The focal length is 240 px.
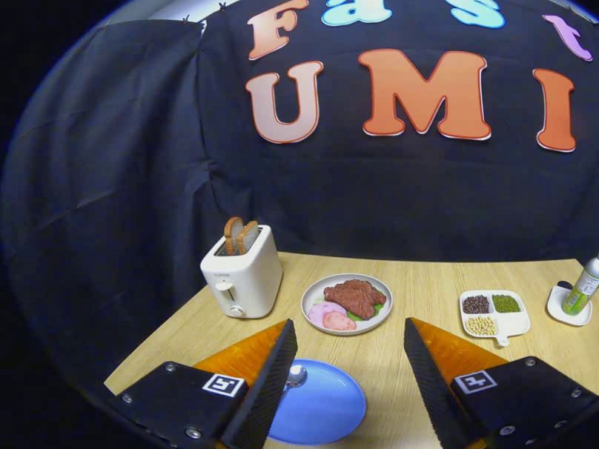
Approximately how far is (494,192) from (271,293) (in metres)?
0.656

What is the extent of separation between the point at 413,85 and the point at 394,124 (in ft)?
0.467

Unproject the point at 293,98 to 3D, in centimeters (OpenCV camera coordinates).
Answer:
(-4.1, -45.6, 68.1)

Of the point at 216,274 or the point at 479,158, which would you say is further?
the point at 479,158

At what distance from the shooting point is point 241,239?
49.4 cm

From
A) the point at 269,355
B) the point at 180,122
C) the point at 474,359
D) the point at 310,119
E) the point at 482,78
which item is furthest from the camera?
the point at 180,122

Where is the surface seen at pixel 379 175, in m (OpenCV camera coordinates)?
(0.226, -0.161, 0.654)

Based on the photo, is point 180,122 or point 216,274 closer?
point 216,274

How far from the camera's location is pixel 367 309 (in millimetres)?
451

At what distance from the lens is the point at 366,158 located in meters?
0.651

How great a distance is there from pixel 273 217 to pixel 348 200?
0.330 metres

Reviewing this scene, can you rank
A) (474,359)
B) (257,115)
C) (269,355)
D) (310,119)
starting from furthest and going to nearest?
(257,115) → (310,119) → (269,355) → (474,359)

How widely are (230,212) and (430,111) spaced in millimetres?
857

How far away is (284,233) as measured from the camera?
0.948 meters

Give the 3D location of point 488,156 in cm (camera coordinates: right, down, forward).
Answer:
(48.2, -21.1, 46.8)

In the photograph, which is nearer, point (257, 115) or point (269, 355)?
point (269, 355)

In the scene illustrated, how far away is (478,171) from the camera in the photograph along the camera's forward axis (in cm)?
50.1

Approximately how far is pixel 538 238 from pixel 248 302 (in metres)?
0.835

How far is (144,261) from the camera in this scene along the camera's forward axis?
0.850 m

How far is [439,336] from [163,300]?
44.07 inches

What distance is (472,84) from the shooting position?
397mm

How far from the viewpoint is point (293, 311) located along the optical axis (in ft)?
1.702

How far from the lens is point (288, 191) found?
2.787ft
